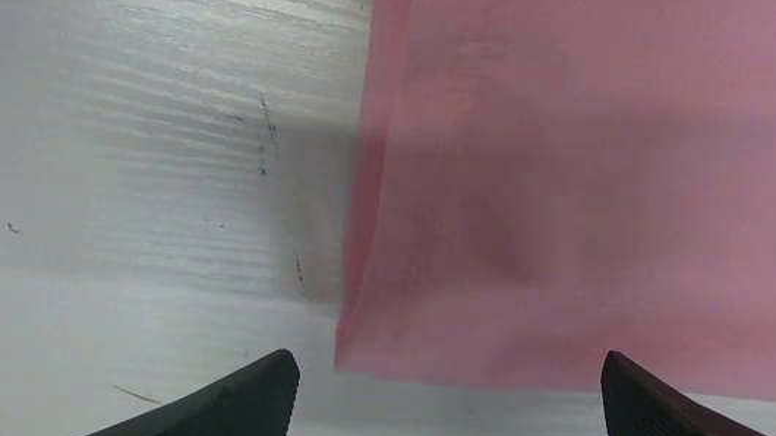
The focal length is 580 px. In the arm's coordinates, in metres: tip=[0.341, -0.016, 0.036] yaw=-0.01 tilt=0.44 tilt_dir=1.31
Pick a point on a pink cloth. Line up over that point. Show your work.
Pink cloth: pixel (655, 151)
Spot straight below the gripper: (439, 312)
Error right in the picture ≈ 0.060 m
Error up in the picture ≈ 0.047 m
Picture right, in the arm's axes = (cos(yaw), sin(yaw)) = (cos(-0.01), sin(-0.01)) = (1.000, -0.010)
Picture up, in the arm's axes = (-sin(yaw), cos(yaw)) = (0.010, 1.000)
Move = error right × picture right + error up × picture up = 0.060 × (1.000, -0.010) + 0.047 × (0.010, 1.000) = (0.060, 0.046) m
Goal = tip + move = (0.341, -0.016) + (0.060, 0.046) = (0.401, 0.030) m
Length of the move = √(0.060² + 0.046²) = 0.076 m
Lined up before the move (within 0.02 m)? 0.076 ≥ 0.02, so no
